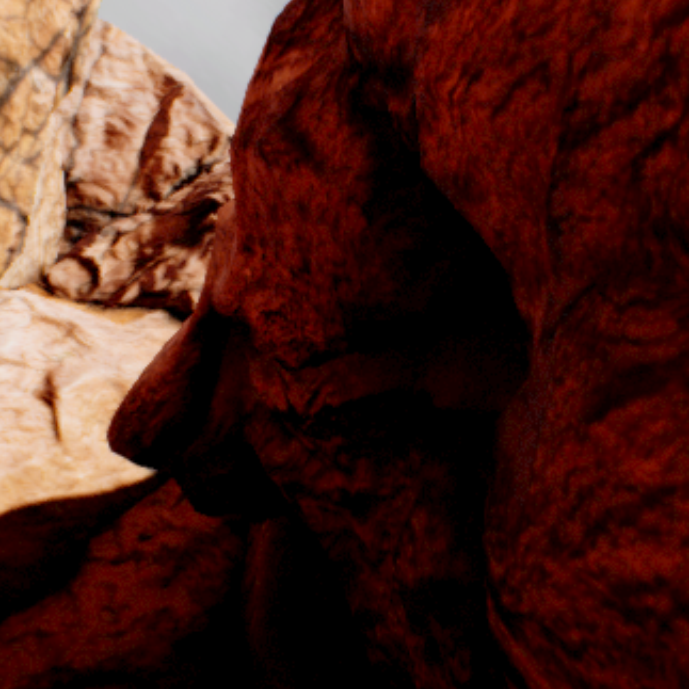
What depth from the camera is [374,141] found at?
15.1ft

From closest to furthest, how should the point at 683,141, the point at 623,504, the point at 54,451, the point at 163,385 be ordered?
the point at 683,141
the point at 623,504
the point at 163,385
the point at 54,451

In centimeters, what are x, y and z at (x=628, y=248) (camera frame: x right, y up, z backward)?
(106, 36, -243)

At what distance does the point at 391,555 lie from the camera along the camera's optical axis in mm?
6652

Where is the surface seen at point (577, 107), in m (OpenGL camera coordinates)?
(0.89, 0.90, -2.45)

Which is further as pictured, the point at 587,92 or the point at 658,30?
the point at 587,92

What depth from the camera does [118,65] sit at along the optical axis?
4008 cm

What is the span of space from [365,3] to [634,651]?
3.50 meters

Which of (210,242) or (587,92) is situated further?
(210,242)

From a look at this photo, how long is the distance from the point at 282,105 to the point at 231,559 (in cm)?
1464

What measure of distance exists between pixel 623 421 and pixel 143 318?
21940mm

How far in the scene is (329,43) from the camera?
509cm

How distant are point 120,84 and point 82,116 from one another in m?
3.32

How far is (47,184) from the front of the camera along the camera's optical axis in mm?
31412

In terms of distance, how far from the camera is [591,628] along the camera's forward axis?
8.22 ft

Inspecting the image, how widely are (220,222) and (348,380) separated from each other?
3.68 meters

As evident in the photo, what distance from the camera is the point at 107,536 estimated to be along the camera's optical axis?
18.8 m

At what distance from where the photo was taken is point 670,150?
201cm

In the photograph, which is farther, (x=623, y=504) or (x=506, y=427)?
(x=506, y=427)

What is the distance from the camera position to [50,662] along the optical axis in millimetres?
16174

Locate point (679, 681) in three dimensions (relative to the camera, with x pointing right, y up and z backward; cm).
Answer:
(106, -105, -216)

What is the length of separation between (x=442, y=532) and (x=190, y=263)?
20.8 metres

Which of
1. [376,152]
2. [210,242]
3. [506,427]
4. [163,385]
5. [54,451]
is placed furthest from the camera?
[210,242]
